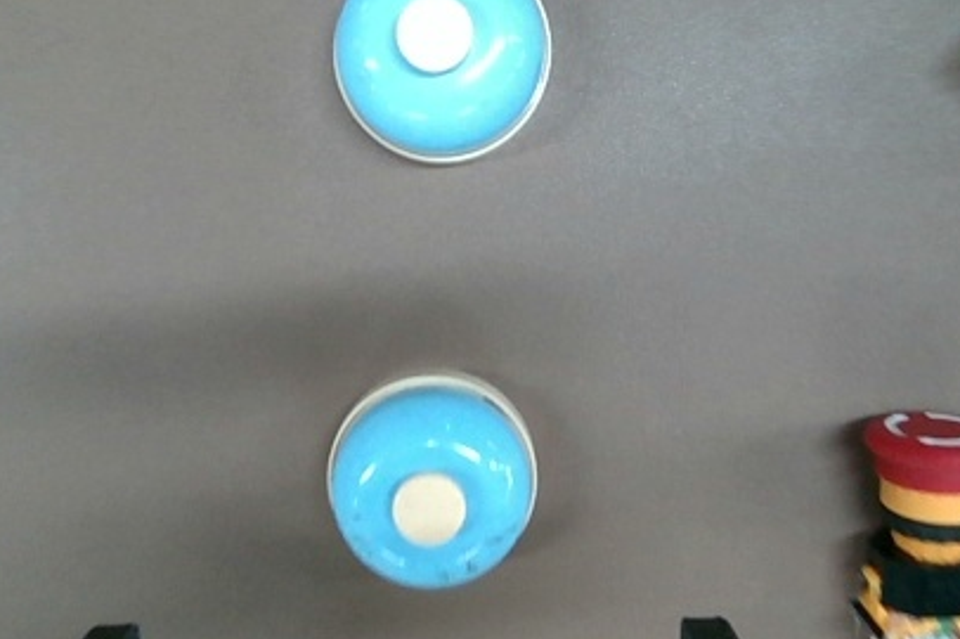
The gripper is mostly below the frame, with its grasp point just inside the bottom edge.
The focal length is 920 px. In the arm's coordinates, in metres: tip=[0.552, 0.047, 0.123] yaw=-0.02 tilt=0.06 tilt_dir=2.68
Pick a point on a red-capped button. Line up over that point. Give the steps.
Red-capped button: pixel (935, 453)
Where the gripper would land: (445, 492)
Gap right in the image ~ 0.137 m
Gap up in the image ~ 0.009 m
Image right, in the arm's axes = (cos(yaw), sin(yaw)) = (cos(-0.02), sin(-0.02)) = (1.000, -0.020)
Image up, in the arm's axes = (-sin(yaw), cos(yaw)) = (0.020, 1.000)
Move = gap right * image right + gap up * image up = 0.137 * (1.000, -0.020) + 0.009 * (0.020, 1.000) = (0.137, 0.006) m
Goal = tip + move = (0.552, 0.047) + (0.137, 0.006) = (0.689, 0.053) m
Length of the move = sqrt(0.137**2 + 0.006**2) = 0.137 m
Lined up to begin with (within 0.02 m)? 0.137 >= 0.02, so no
